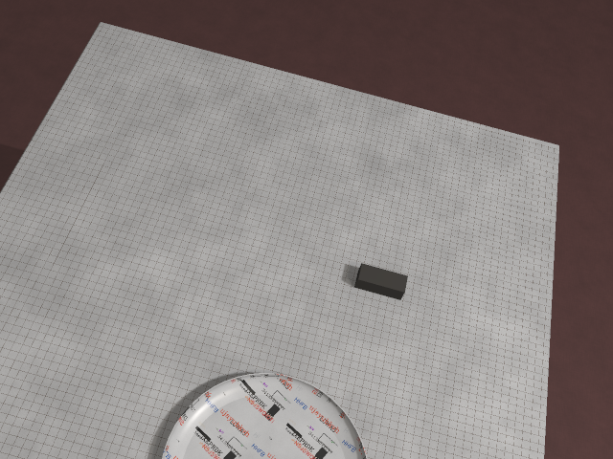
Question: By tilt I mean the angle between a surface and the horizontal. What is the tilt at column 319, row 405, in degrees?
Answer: Approximately 23 degrees.

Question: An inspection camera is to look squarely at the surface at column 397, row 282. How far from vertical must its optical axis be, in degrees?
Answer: Approximately 0 degrees.

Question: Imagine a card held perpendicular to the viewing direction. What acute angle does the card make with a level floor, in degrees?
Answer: Approximately 32 degrees.

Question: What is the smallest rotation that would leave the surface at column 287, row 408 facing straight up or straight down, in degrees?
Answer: Approximately 0 degrees.

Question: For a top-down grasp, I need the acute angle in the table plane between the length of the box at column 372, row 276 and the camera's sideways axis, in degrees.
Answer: Approximately 14 degrees.

